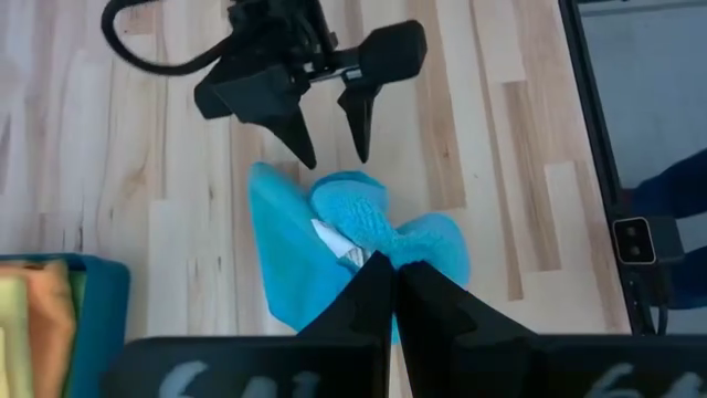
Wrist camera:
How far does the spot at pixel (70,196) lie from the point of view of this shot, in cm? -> 41.2 centimetres
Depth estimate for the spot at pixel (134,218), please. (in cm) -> 40.2 centimetres
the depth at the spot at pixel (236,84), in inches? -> 8.4 inches
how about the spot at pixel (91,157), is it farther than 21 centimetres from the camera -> yes
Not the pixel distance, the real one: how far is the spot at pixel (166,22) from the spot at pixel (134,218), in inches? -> 9.8 inches
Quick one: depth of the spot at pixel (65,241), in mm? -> 402 millimetres
